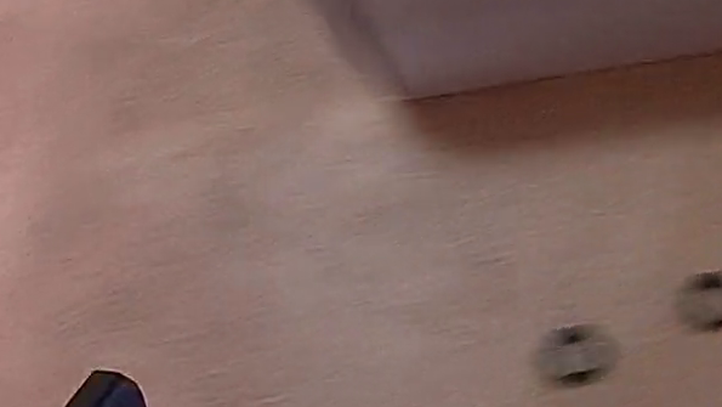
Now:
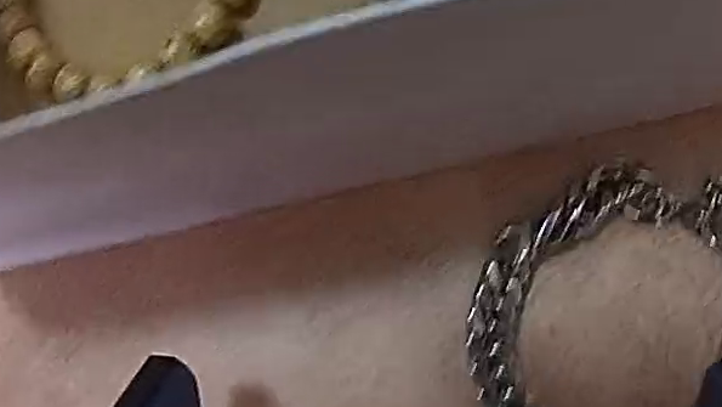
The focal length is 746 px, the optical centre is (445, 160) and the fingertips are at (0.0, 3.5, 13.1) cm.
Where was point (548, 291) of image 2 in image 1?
out of view
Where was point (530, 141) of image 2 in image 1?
out of view
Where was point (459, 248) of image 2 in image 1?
out of view
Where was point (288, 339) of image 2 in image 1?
[665, 157]
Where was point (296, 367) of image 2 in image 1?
[675, 177]
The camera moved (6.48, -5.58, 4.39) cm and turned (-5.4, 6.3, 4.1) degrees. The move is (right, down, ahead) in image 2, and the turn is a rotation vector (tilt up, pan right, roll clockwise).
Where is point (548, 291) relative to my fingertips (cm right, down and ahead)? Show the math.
Match in image 1: out of view, so can't triangulate
Depth: about 13.7 cm
Right of the camera = (x - centre x) * depth / focal length = (548 - 445) * 13.7 / 746 = 1.9 cm
Down from the camera = (y - centre y) * depth / focal length = (291 - 160) * 13.7 / 746 = 2.4 cm
Offset = (right, down, depth) - fingertips = (1.9, 2.4, 13.7) - (0.0, 3.5, 13.1) = (1.9, -1.1, 0.6) cm
Is that point where the fingertips would close? maybe
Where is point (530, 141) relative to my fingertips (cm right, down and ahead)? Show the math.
Match in image 1: out of view, so can't triangulate
Depth: about 13.6 cm
Right of the camera = (x - centre x) * depth / focal length = (530 - 445) * 13.6 / 746 = 1.5 cm
Down from the camera = (y - centre y) * depth / focal length = (141 - 160) * 13.6 / 746 = -0.3 cm
Offset = (right, down, depth) - fingertips = (1.5, -0.3, 13.6) - (0.0, 3.5, 13.1) = (1.5, -3.8, 0.5) cm
Is that point where the fingertips would close? no
